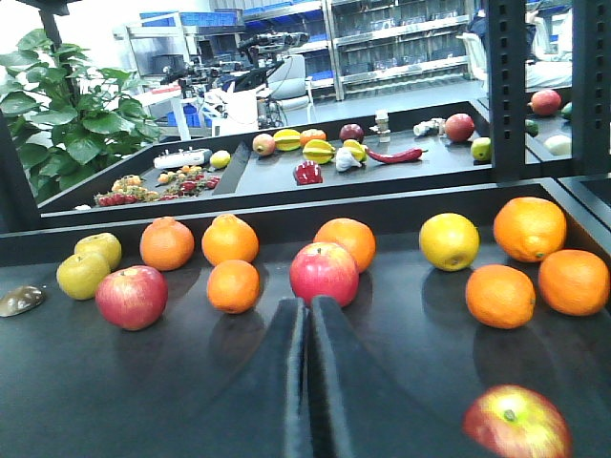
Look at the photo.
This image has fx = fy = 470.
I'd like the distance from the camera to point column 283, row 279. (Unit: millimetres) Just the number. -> 763
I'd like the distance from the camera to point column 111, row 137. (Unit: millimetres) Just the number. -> 2453
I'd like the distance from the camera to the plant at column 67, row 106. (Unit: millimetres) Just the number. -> 2349
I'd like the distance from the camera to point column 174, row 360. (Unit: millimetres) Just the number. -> 605
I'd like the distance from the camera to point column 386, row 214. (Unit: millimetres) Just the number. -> 845
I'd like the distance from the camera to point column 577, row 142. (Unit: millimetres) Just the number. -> 796
